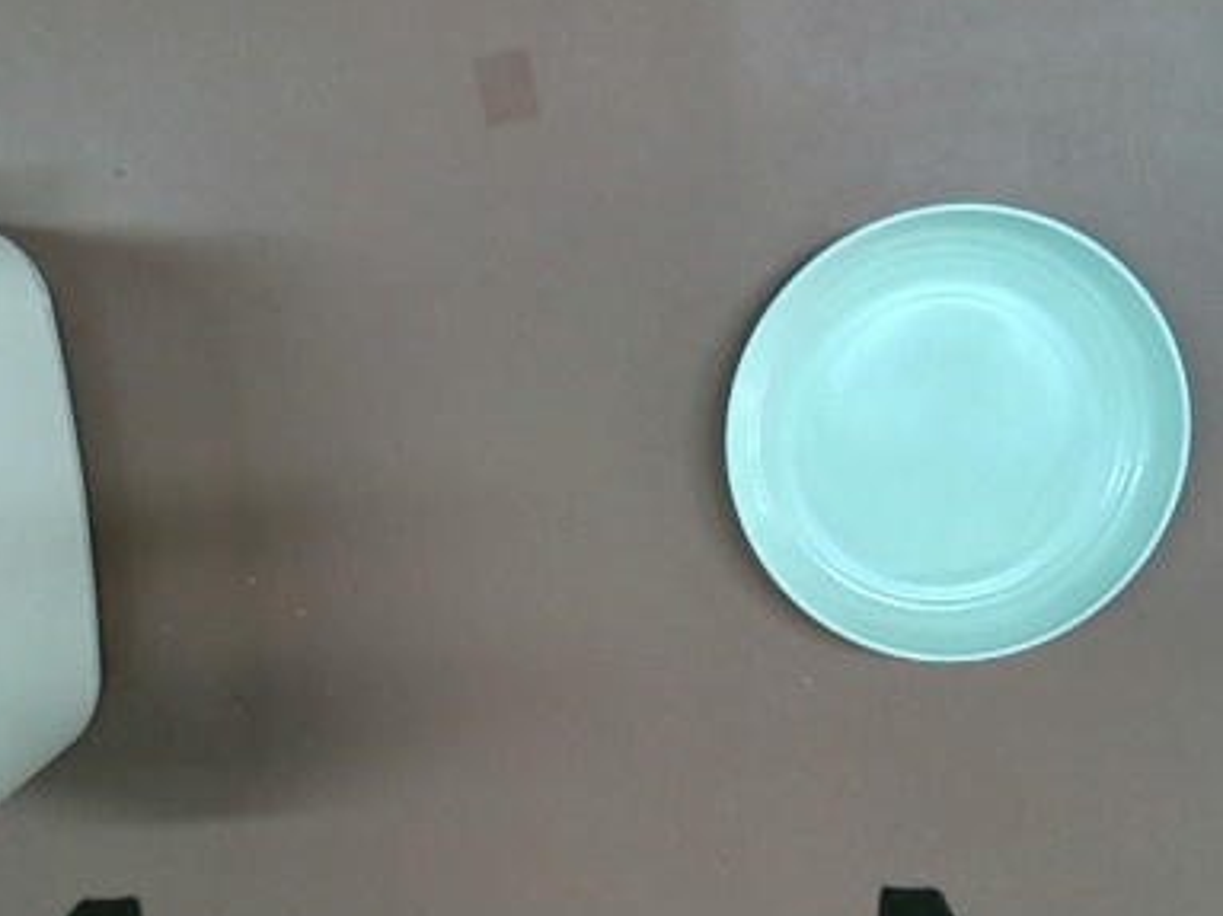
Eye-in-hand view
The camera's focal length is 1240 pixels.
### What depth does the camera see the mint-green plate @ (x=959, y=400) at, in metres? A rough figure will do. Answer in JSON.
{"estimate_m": 0.55}

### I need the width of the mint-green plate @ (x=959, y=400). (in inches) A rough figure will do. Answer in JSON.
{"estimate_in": 8}

